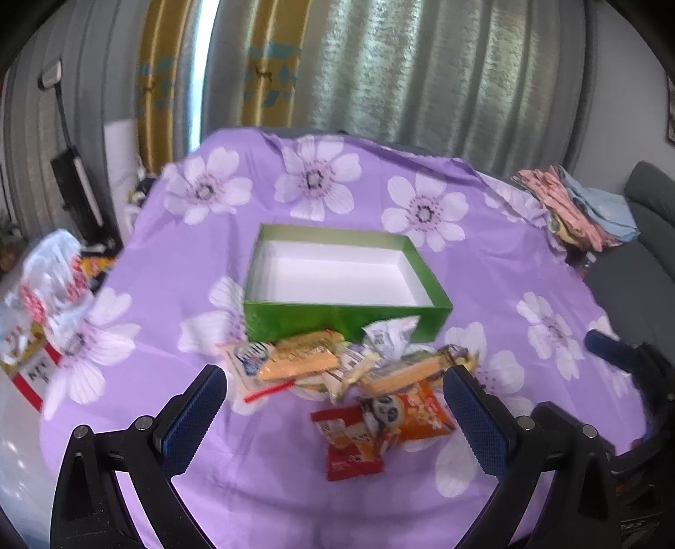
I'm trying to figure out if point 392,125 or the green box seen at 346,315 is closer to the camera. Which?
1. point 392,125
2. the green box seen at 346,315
2
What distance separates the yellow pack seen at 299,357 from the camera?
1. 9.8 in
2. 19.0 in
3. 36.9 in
1
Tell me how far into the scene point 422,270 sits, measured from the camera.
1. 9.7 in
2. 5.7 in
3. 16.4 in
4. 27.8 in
3
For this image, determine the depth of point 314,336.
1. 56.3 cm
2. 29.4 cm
2
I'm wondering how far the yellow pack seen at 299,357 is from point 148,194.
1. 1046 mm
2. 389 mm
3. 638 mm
3
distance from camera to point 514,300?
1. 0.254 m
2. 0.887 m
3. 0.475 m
3
